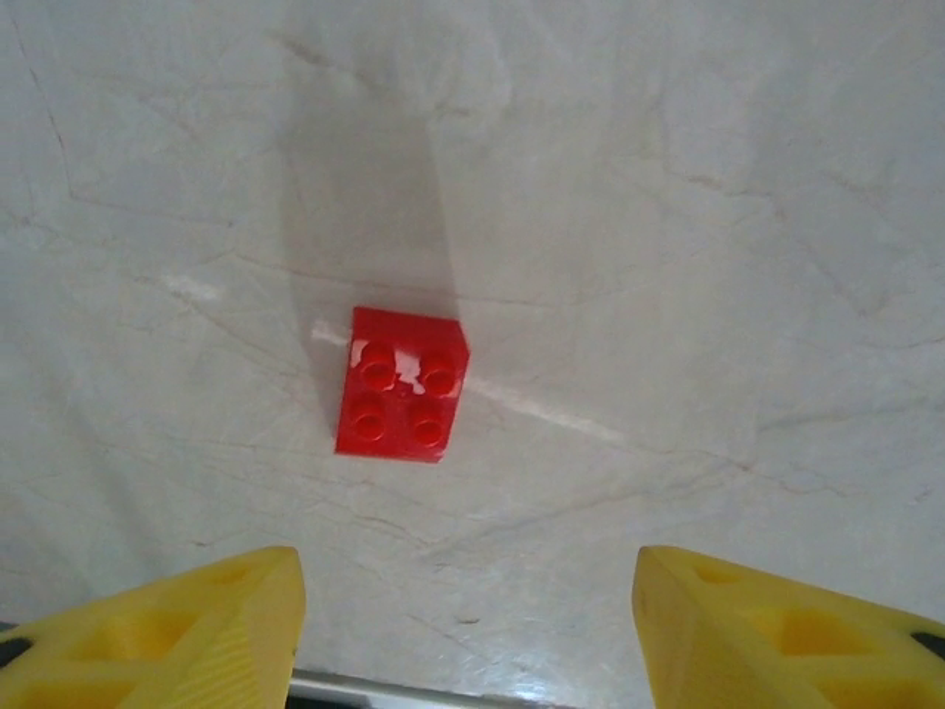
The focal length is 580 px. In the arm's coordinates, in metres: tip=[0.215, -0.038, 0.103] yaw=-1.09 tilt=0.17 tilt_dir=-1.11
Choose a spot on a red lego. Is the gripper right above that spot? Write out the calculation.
Red lego: at (408, 361)
Where the gripper would land: (422, 380)
Offset right in the image ≈ -0.003 m
Offset up in the image ≈ 0.005 m
Image right, in the arm's axes = (cos(yaw), sin(yaw)) = (cos(-1.09), sin(-1.09)) = (0.462, -0.887)
Image up, in the arm's axes = (-sin(yaw), cos(yaw)) = (0.887, 0.462)
Move = offset right · image right + offset up · image up = -0.003 · (0.462, -0.887) + 0.005 · (0.887, 0.462) = (0.003, 0.005) m
New position = tip + move = (0.215, -0.038) + (0.003, 0.005) = (0.218, -0.033) m
Length of the move = √(0.003² + 0.005²) = 0.006 m
Lined up (within 0.02 m)? 0.006 < 0.02, so yes
